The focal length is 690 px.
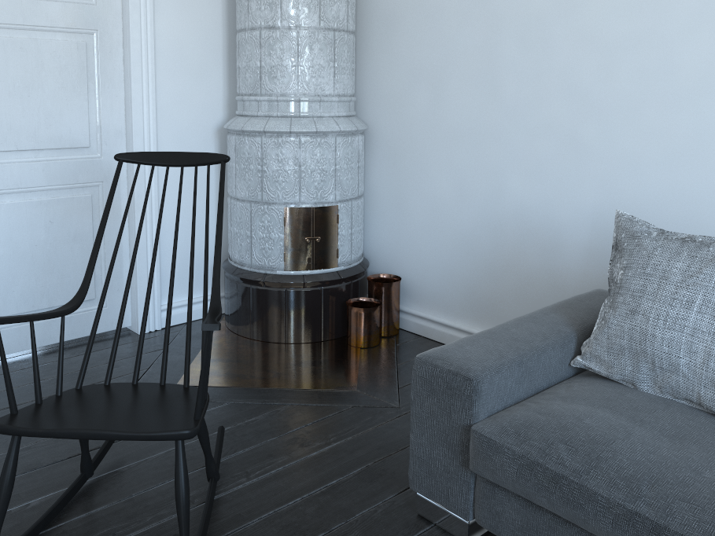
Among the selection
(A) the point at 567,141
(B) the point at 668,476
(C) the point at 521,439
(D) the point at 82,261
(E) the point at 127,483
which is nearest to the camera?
(B) the point at 668,476

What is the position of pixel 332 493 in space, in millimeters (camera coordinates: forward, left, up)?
(2211, 77, -677)

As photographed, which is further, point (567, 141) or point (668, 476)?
point (567, 141)

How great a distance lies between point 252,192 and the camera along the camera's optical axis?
3.31 meters

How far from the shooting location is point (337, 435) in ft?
8.40

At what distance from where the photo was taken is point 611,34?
256 cm

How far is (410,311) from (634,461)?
6.39 feet

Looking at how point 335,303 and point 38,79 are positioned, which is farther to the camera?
point 335,303

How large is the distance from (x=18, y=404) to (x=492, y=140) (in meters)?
2.22

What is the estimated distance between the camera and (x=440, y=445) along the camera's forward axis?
197 cm

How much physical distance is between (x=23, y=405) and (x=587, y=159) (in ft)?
7.87

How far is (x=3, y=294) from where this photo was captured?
310 cm

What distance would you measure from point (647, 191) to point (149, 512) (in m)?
2.01

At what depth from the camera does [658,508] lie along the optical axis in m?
1.55

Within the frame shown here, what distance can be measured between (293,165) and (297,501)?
5.16 feet

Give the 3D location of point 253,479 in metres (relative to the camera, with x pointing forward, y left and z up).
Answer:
(2.27, 0.33, -0.66)

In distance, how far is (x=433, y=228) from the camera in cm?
339

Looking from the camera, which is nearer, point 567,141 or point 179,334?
point 567,141

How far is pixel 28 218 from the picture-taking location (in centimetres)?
310

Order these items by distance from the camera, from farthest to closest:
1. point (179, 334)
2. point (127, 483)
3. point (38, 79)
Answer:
1. point (179, 334)
2. point (38, 79)
3. point (127, 483)

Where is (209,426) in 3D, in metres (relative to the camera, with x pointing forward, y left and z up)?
(2.61, 0.54, -0.57)

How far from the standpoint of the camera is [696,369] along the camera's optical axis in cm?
186

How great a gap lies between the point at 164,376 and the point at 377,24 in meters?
2.13
